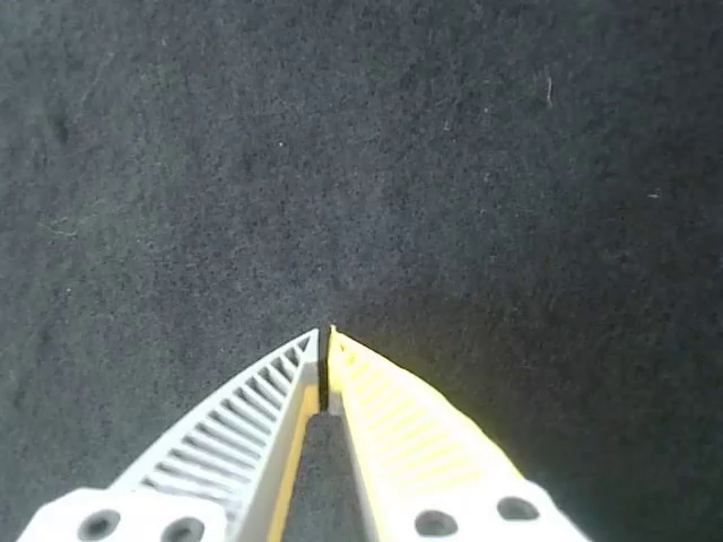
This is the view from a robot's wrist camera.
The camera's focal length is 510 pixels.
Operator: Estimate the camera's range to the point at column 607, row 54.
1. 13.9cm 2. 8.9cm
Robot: 1.
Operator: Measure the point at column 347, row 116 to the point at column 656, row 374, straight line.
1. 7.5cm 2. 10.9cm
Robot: 2.
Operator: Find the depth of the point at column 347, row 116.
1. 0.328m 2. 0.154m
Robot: 2.
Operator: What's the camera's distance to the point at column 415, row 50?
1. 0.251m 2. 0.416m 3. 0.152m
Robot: 3.
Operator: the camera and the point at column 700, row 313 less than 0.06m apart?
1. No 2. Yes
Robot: 1.
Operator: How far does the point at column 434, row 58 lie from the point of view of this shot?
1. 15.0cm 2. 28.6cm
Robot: 1.
